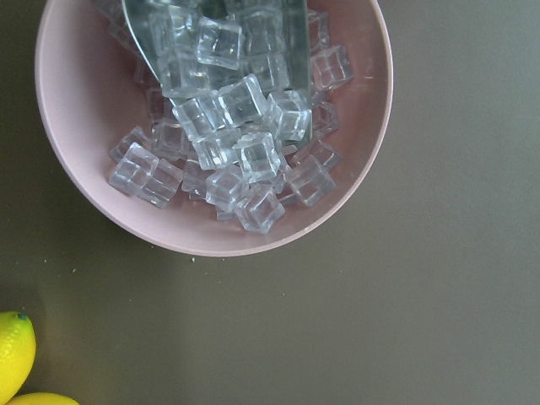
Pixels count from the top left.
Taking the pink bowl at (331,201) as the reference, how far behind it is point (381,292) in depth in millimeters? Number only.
107
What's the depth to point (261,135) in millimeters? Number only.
235
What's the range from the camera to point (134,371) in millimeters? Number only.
344
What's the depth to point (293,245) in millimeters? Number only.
340
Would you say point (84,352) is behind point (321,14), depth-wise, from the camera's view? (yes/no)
yes
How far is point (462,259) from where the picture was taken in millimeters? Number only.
354
